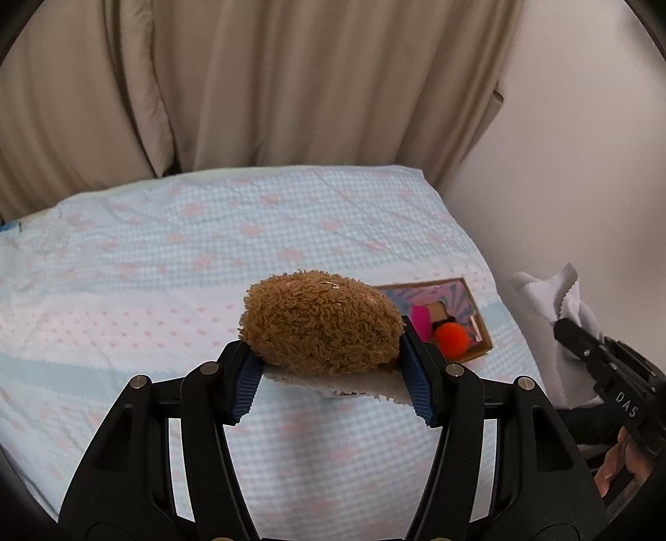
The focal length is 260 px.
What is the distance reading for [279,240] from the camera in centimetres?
59.9

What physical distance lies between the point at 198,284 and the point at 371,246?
16.55 inches

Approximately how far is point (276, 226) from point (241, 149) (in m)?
0.283

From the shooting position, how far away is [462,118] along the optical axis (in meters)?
0.714

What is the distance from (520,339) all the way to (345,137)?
78.6cm

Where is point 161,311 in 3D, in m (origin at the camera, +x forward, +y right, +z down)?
(0.435, -0.349, 0.109)

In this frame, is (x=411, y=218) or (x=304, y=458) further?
(x=411, y=218)

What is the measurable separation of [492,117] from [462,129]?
0.131m

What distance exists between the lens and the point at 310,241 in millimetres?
615

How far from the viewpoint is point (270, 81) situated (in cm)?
54.8

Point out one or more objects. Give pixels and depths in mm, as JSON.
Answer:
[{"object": "fuzzy brown toy", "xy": [319, 327], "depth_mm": 89}]

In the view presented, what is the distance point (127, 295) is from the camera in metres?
0.430

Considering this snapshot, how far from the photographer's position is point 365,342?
91 millimetres

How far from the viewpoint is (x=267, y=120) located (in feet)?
2.111

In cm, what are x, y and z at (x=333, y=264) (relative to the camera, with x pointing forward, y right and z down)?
(59.3, 0.5, 1.3)

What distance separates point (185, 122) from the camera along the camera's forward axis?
1.788ft

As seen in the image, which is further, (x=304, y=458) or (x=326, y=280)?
(x=304, y=458)

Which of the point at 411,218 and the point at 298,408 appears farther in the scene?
the point at 411,218
